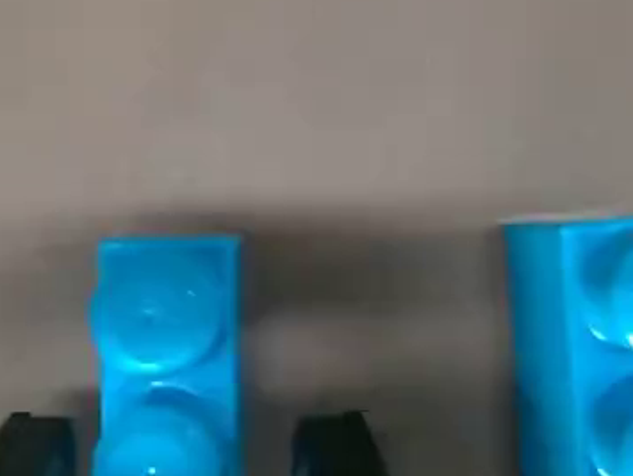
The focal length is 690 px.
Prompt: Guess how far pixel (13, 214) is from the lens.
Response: 186 mm or so.

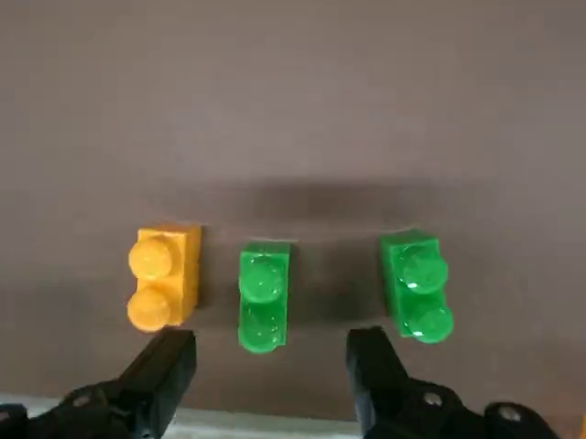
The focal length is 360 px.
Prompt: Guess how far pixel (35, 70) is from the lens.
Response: 246 mm or so.

